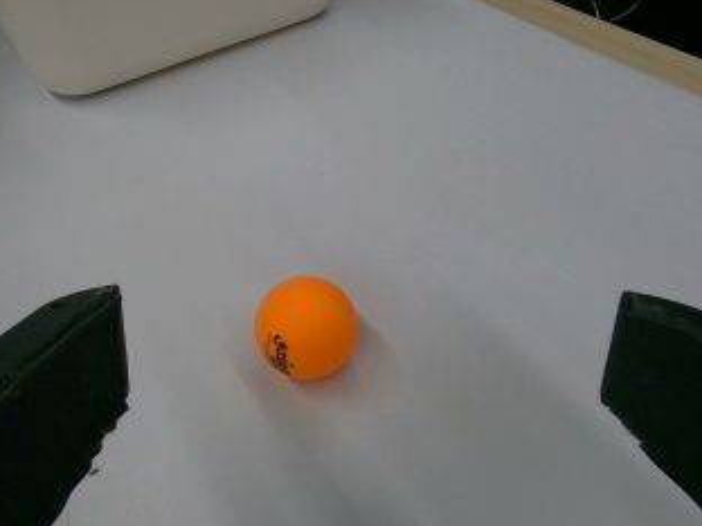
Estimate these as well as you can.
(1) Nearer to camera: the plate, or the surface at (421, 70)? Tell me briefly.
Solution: The camera can't see the plate from here.
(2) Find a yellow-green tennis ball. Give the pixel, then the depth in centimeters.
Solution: I don't see a yellow-green tennis ball.
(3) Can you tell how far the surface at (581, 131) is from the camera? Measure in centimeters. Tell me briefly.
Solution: It's roughly 30.9 cm from the lens.
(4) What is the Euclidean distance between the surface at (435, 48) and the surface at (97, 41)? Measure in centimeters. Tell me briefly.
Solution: Close to 23.7 cm.
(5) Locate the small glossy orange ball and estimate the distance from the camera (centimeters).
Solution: (309, 327), 17.6 cm
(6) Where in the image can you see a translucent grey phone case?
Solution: I can't see the translucent grey phone case here.
